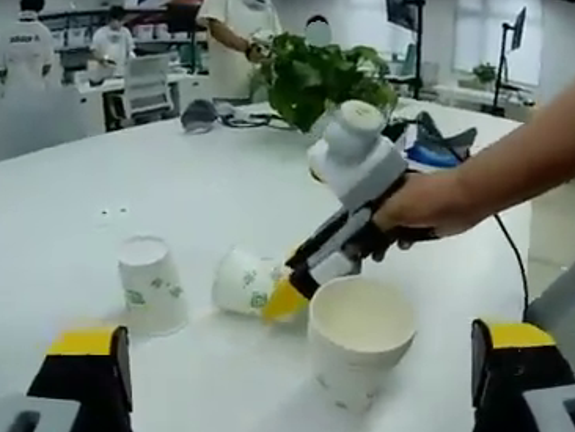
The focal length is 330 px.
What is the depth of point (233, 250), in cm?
34.1
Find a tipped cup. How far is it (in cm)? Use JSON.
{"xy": [244, 281], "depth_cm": 31.4}
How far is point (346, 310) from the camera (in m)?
0.217
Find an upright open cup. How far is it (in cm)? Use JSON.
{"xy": [360, 338], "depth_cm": 19.2}
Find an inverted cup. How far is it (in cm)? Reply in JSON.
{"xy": [151, 286], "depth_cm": 27.4}
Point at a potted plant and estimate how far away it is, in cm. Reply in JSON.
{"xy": [314, 76], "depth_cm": 77.8}
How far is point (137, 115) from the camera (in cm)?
276.9
